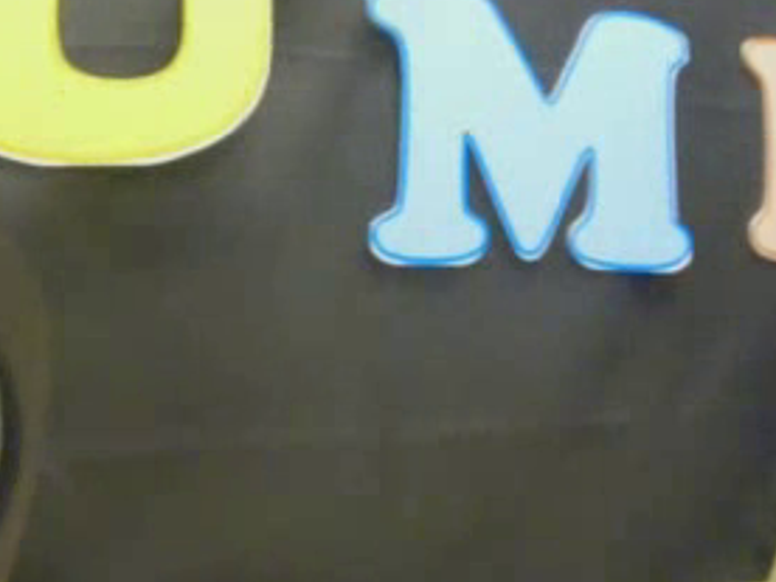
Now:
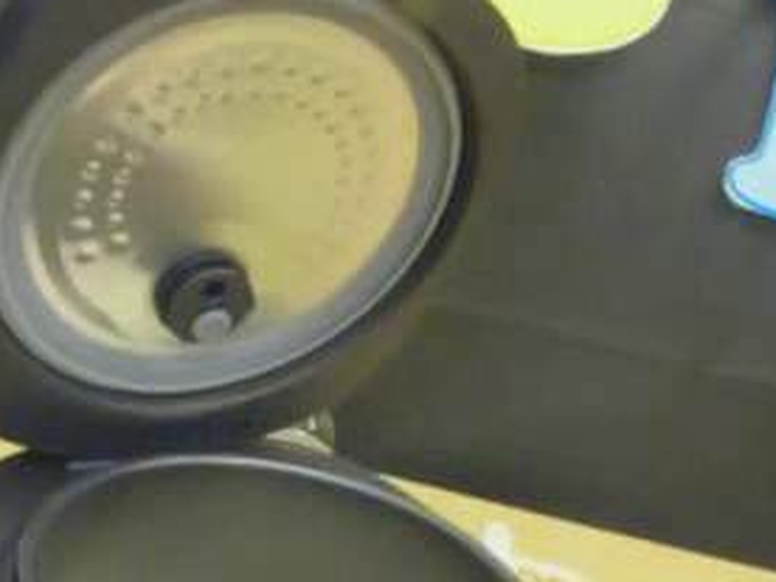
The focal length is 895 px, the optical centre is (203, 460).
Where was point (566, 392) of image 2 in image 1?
[257, 501]
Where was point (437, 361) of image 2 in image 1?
[116, 511]
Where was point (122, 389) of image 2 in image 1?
out of view
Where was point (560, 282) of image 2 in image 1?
[216, 395]
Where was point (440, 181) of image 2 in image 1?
out of view
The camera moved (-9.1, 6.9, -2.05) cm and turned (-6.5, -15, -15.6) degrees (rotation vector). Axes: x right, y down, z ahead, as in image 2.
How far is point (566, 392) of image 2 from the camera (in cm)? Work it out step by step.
In image 1: (257, 501)
Lens distortion: too large to triangulate
Depth ~ 83.4 cm
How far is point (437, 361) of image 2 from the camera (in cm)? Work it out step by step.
In image 1: (116, 511)
Lens distortion: too large to triangulate
Depth ~ 84.4 cm
